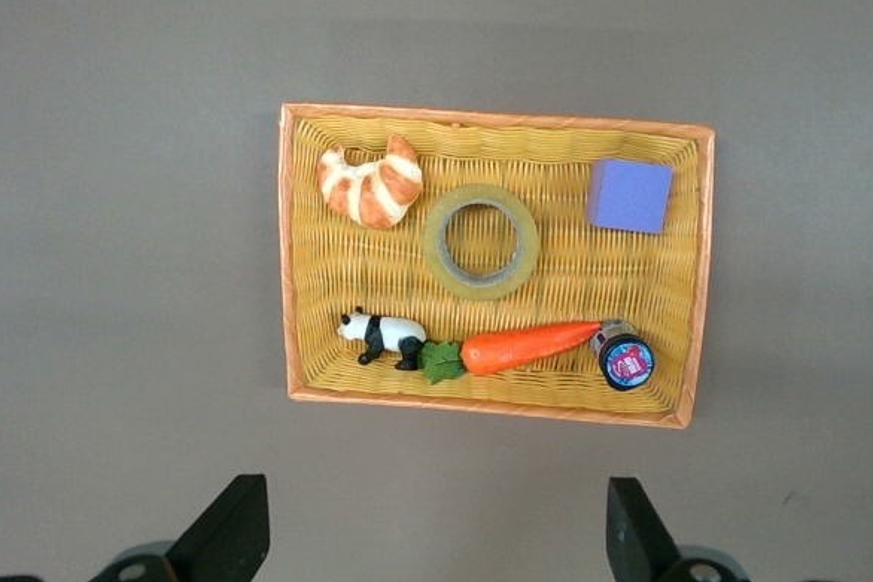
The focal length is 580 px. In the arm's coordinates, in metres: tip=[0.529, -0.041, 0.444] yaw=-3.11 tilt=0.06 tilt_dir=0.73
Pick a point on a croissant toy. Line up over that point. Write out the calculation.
Croissant toy: pixel (374, 191)
Going straight down, the gripper lands at: (484, 301)
Gap right in the image ~ -0.101 m
Gap up in the image ~ 0.110 m
Image right, in the arm's axes = (cos(yaw), sin(yaw)) = (cos(-3.11), sin(-3.11)) = (-1.000, -0.032)
Image up, in the arm's axes = (-sin(yaw), cos(yaw)) = (0.032, -1.000)
Move = gap right * image right + gap up * image up = -0.101 * (-1.000, -0.032) + 0.110 * (0.032, -1.000) = (0.105, -0.107) m
Target = tip + move = (0.529, -0.041) + (0.105, -0.107) = (0.634, -0.148) m
Length of the move = sqrt(0.105**2 + (-0.107)**2) = 0.150 m
Lined up already (within 0.02 m)? 0.150 >= 0.02, so no
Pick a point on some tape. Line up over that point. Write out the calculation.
Tape: pixel (493, 286)
Going straight down, the gripper lands at: (484, 301)
Gap right in the image ~ 0.010 m
Gap up in the image ~ 0.016 m
Image right, in the arm's axes = (cos(yaw), sin(yaw)) = (cos(-3.11), sin(-3.11)) = (-1.000, -0.032)
Image up, in the arm's axes = (-sin(yaw), cos(yaw)) = (0.032, -1.000)
Move = gap right * image right + gap up * image up = 0.010 * (-1.000, -0.032) + 0.016 * (0.032, -1.000) = (-0.009, -0.016) m
Target = tip + move = (0.529, -0.041) + (-0.009, -0.016) = (0.520, -0.057) m
Length of the move = sqrt((-0.009)**2 + (-0.016)**2) = 0.018 m
Lined up already (within 0.02 m)? 0.018 < 0.02, so yes
